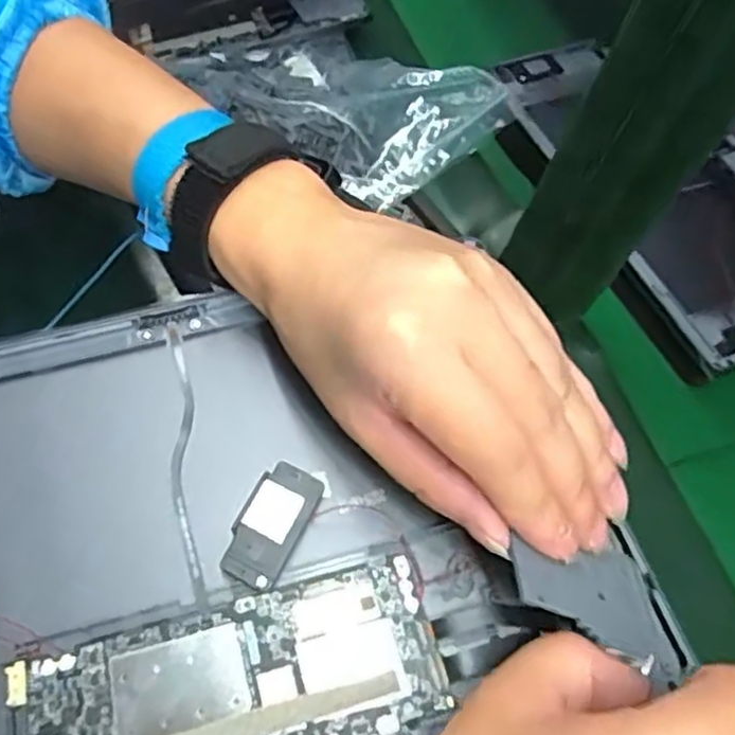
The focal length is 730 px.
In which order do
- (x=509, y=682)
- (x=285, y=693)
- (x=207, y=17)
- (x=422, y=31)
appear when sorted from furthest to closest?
(x=422, y=31) > (x=207, y=17) > (x=285, y=693) > (x=509, y=682)

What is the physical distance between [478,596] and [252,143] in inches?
6.66

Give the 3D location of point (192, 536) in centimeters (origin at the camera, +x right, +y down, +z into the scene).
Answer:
(-5.7, 5.4, 24.1)

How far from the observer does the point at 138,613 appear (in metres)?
0.229

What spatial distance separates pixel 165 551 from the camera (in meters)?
0.240

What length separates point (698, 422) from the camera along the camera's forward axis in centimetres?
43.4

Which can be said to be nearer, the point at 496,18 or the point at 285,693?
the point at 285,693

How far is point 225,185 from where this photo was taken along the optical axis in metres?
0.246

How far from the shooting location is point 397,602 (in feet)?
0.778

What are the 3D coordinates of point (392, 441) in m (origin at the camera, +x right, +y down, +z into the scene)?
(0.007, 0.021, 0.228)

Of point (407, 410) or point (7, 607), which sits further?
point (7, 607)

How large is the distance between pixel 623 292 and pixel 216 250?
0.916ft

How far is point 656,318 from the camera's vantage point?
17.37 inches

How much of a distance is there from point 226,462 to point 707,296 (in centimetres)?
32.6

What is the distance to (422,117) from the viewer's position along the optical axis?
43.7 cm

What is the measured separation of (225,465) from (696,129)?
8.82 inches

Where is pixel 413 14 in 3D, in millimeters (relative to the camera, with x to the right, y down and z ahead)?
(40, -306, 614)

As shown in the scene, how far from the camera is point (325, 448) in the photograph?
10.29 inches

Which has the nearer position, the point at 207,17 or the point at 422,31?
the point at 207,17

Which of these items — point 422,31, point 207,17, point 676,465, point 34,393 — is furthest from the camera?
point 422,31

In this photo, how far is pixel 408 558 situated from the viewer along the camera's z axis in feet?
0.802

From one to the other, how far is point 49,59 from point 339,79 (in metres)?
0.240

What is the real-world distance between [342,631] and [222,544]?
0.148 feet
